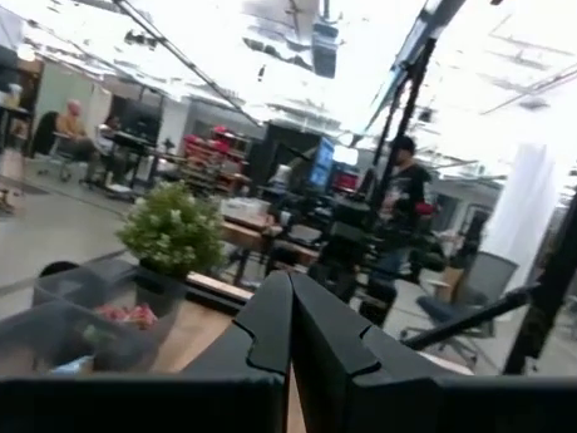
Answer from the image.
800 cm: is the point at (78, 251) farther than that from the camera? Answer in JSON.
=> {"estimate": false}
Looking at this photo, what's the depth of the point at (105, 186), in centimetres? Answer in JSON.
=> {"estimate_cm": 545.1}
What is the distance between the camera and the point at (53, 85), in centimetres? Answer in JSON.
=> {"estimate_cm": 512.6}
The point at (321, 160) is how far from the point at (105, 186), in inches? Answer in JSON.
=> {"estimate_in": 131.9}
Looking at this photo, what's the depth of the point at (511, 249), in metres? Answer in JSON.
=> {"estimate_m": 4.165}
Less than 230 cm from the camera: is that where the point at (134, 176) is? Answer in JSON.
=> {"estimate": false}
